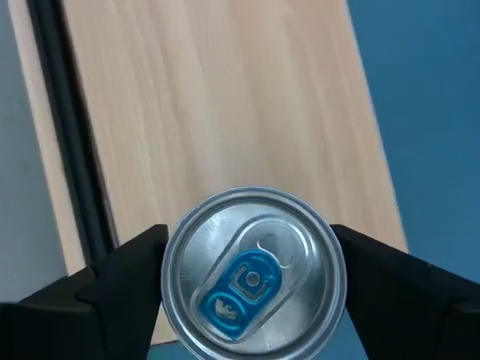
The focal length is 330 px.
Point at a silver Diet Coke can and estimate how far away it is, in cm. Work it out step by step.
Position in the image: (254, 279)
Opposite edges: (162, 273), (345, 273)
Size in the image = 345 − 162 = 183 px
Real size ≈ 5.1 cm
Distance = focal length × real size ÷ size in the image = 330 × 5.1 ÷ 183 = 9.2 cm
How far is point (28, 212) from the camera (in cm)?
57.1
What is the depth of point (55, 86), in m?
0.249
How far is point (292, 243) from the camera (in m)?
0.093
